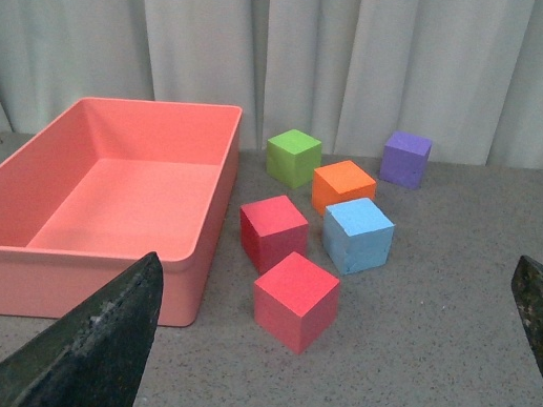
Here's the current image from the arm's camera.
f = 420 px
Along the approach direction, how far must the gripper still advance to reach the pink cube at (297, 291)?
Roughly 21.1 cm.
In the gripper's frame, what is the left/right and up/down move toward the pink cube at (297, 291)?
Left 0.8 cm, down 20.6 cm.
